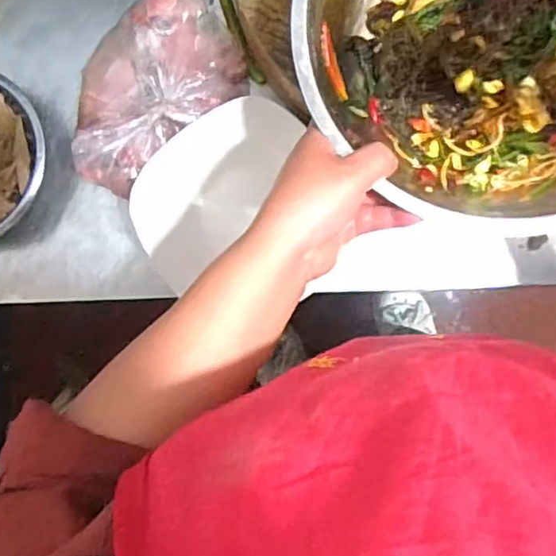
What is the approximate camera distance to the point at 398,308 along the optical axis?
48.28 inches

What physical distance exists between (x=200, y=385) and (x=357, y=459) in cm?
14.8

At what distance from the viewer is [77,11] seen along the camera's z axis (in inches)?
22.25

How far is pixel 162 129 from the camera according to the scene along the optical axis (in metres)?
0.517

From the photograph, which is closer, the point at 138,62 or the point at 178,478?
the point at 178,478

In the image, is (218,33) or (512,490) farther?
(218,33)

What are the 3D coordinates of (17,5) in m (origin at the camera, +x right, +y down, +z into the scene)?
(-0.249, -0.259, 0.562)

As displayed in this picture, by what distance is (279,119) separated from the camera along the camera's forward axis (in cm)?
52.4

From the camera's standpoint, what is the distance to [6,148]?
0.538 meters

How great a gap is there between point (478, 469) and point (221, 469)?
9.6cm

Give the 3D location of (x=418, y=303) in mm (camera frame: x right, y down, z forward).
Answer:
(276, 48, 1246)

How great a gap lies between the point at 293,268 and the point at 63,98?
0.336 m

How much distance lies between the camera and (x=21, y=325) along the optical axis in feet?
3.938

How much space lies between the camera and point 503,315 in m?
1.301

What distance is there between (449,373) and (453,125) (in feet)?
0.737

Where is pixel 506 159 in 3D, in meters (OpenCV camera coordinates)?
(0.163, -0.085, 0.447)

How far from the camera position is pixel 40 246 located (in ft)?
1.901

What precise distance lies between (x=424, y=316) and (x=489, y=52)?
37.01 inches

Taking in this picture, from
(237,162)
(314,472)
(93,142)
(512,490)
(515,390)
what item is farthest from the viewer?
(237,162)

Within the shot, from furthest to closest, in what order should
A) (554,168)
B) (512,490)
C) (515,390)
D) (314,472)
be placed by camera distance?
1. (554,168)
2. (515,390)
3. (314,472)
4. (512,490)

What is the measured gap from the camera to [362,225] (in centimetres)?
41.6

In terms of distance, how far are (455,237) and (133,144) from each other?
31.9 centimetres

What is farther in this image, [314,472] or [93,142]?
[93,142]
